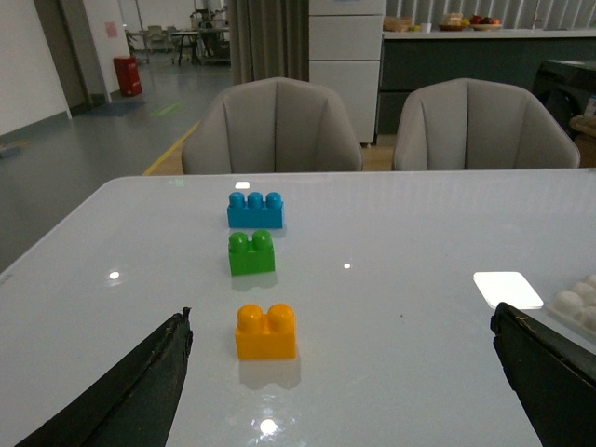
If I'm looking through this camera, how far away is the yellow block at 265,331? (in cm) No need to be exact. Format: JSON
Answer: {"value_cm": 38}
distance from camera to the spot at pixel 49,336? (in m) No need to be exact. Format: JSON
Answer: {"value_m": 0.44}
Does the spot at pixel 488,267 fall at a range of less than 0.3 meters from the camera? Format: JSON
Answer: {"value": false}
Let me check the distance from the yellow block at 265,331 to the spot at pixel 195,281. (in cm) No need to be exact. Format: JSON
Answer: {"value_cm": 19}
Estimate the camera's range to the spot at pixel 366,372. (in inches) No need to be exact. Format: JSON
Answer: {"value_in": 15}
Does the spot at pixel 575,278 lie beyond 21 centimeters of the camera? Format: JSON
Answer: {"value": true}
